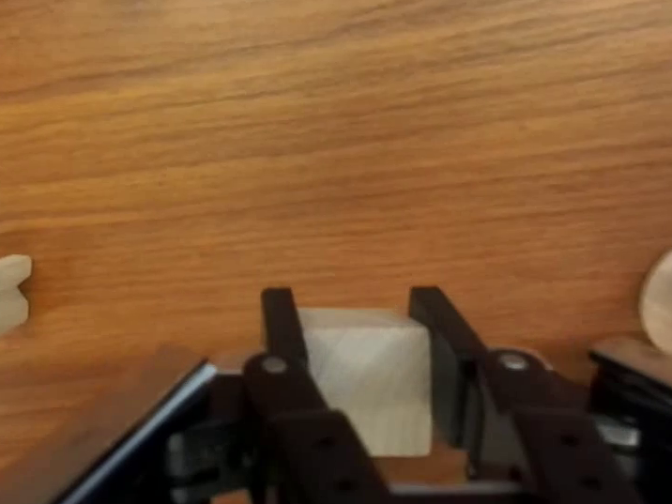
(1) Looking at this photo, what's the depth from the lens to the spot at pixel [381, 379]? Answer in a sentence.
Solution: It's roughly 157 millimeters from the lens.
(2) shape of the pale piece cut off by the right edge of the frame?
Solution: It looks round, like a disc.
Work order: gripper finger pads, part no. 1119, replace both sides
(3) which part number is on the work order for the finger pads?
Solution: part no. 1119
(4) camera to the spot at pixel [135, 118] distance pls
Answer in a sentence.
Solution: The spot at pixel [135, 118] sits about 223 millimeters away.
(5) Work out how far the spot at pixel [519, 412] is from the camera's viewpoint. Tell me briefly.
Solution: Looks like 109 millimeters.
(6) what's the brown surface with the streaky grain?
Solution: It's a wooden or wood-look tabletop.
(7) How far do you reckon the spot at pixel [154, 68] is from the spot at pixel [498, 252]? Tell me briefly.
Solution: approx 124 millimeters
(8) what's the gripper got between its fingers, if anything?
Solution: a pale wooden cube
